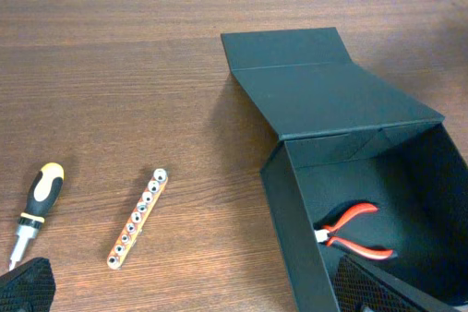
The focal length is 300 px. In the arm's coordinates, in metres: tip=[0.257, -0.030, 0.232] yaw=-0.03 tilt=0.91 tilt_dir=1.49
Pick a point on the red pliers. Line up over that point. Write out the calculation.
Red pliers: pixel (326, 234)
Spot straight below the gripper: (179, 299)
Offset right in the image: about 0.167 m
Offset up in the image: about 0.071 m
Image right, in the arm's axes = (cos(yaw), sin(yaw)) = (cos(-0.03), sin(-0.03)) = (1.000, -0.030)
Image up, in the arm's axes = (-sin(yaw), cos(yaw)) = (0.030, 1.000)
Move = offset right * image right + offset up * image up = 0.167 * (1.000, -0.030) + 0.071 * (0.030, 1.000) = (0.169, 0.066) m
Target = tip + move = (0.257, -0.030) + (0.169, 0.066) = (0.426, 0.036) m
Length of the move = sqrt(0.169^2 + 0.066^2) = 0.181 m
Lined up to begin with (within 0.02 m)? 0.181 >= 0.02, so no
